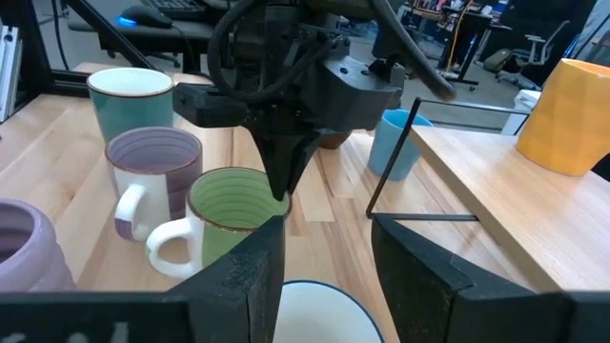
- Find which of the green mug @ x=232, y=203 and the blue mug @ x=393, y=130 is closer to the robot's fingertips.
- The green mug
- How far away is the white handle @ x=134, y=232 from the hand's fingertips (mm)?
- Approx. 235 mm
